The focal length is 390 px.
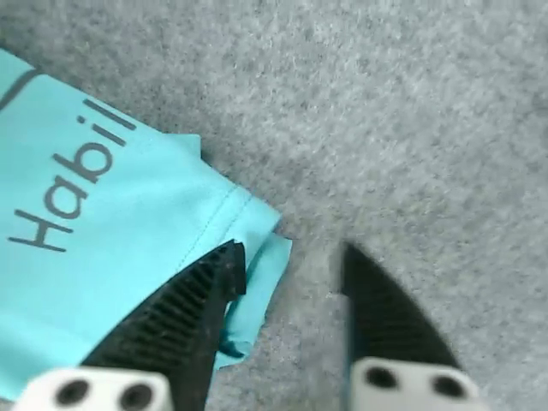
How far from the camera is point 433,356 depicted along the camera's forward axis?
8.3 cm

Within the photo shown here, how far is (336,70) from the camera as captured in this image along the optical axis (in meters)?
0.15

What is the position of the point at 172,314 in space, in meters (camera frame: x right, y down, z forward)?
(-0.024, 0.028, 0.097)

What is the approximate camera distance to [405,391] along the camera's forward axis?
0.238ft

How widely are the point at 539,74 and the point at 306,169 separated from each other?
10.2 cm

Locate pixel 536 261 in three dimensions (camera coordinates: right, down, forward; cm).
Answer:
(13.0, 3.0, 18.9)

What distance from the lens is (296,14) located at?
0.15 m

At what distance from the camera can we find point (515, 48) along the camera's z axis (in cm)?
15.5

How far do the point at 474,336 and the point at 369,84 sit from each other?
140 mm

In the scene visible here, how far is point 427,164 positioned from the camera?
0.17 metres

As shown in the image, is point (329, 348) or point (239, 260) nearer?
point (239, 260)

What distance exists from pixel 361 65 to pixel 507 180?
8.5 cm

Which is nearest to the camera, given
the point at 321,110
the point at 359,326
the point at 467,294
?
the point at 359,326

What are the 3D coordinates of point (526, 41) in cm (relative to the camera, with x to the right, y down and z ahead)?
(10.2, -6.3, 15.4)

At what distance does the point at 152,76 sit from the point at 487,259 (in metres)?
0.17

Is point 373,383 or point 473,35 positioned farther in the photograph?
point 473,35

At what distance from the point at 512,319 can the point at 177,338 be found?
184 millimetres

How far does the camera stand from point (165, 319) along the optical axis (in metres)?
0.10

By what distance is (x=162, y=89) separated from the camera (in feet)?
0.50

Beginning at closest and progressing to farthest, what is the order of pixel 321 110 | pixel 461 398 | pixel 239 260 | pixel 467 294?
pixel 461 398 → pixel 239 260 → pixel 321 110 → pixel 467 294

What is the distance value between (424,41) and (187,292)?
0.423ft

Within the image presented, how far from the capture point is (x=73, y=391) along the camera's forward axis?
0.07 meters

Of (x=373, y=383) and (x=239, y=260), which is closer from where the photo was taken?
(x=373, y=383)
